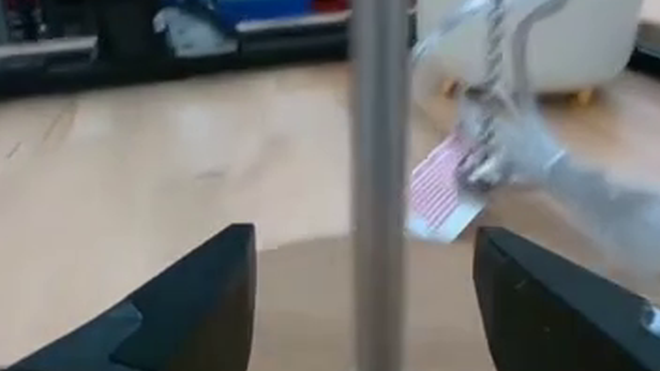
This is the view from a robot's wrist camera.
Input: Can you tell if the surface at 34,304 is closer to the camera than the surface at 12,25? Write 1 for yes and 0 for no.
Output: 1
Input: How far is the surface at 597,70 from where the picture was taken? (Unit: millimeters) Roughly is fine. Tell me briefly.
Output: Roughly 372 mm.
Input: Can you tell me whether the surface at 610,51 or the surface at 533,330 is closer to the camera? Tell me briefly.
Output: The surface at 533,330 is nearer the lens.
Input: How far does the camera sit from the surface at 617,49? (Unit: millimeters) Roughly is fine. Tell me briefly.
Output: About 372 mm from the camera.
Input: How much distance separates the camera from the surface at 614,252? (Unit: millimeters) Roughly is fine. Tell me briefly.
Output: Estimated at 218 mm.
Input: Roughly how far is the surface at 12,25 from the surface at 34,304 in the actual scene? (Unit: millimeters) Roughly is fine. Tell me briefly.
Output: About 2212 mm apart.
